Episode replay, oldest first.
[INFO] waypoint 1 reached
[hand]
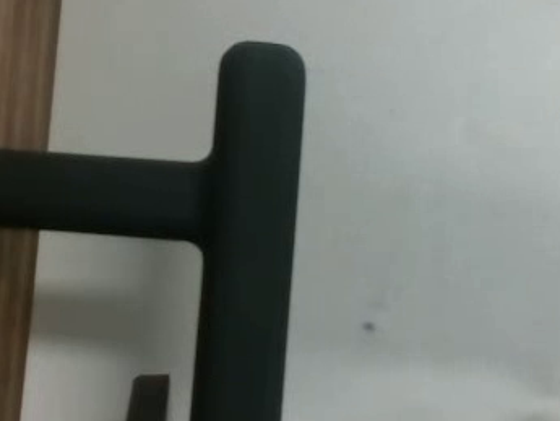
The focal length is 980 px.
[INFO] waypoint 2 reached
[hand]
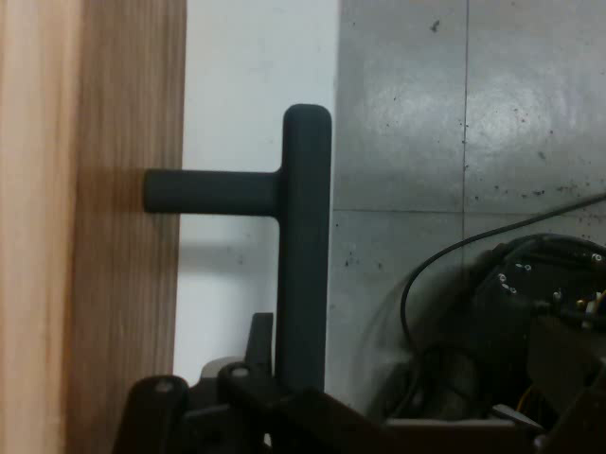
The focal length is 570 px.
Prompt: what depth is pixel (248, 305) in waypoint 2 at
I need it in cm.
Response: 24.3 cm

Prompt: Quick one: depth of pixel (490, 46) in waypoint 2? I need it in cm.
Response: 82.8 cm

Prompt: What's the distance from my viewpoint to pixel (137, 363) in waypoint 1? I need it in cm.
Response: 22.8 cm

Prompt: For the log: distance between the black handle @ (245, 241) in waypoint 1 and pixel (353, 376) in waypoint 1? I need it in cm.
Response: 9.6 cm

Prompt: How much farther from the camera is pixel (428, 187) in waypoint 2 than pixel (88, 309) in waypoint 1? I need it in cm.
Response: 58.5 cm

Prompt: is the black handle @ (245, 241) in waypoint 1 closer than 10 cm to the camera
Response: no

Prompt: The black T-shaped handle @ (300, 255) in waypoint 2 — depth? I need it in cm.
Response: 14.0 cm

